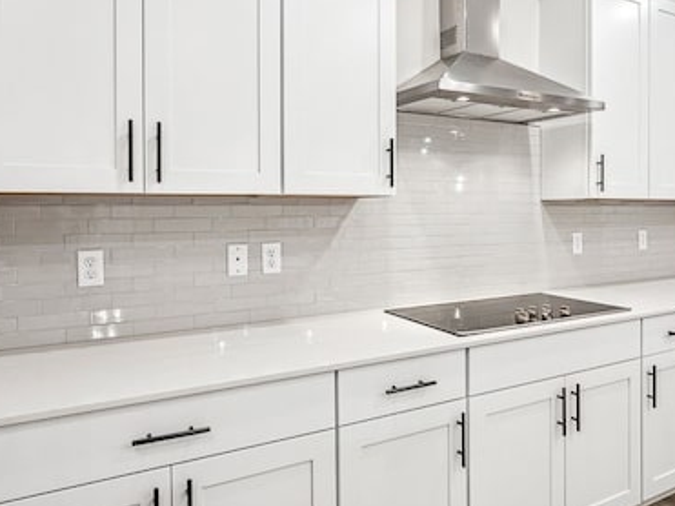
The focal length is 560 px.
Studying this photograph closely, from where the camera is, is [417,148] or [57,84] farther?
[417,148]

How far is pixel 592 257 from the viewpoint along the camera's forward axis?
120 inches

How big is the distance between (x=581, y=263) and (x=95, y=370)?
2458 mm

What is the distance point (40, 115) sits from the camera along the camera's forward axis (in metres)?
1.54

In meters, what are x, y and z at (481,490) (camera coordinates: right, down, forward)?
(0.50, 0.80, 1.95)

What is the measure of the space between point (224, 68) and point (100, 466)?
3.73ft

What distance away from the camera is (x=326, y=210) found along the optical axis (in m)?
2.31

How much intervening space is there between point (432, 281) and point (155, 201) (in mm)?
1253

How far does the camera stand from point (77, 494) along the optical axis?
1386 millimetres

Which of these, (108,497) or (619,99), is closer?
(108,497)

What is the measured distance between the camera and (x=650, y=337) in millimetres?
2333

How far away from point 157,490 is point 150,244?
85cm

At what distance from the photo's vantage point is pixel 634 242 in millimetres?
3238

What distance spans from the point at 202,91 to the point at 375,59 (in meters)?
0.64

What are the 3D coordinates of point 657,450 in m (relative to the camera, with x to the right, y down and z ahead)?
(1.39, 0.85, 2.40)

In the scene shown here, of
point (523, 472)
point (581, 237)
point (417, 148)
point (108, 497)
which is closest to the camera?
point (108, 497)

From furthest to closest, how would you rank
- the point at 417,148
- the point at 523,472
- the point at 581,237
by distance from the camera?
the point at 581,237 > the point at 417,148 > the point at 523,472

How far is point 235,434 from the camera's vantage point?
1.54 meters

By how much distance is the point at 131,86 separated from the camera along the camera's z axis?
162 cm

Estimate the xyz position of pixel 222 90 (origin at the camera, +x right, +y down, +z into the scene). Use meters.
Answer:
(-0.35, -0.51, 1.73)

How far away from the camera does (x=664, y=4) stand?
2.72 metres

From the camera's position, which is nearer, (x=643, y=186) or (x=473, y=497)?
(x=473, y=497)

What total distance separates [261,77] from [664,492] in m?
2.42
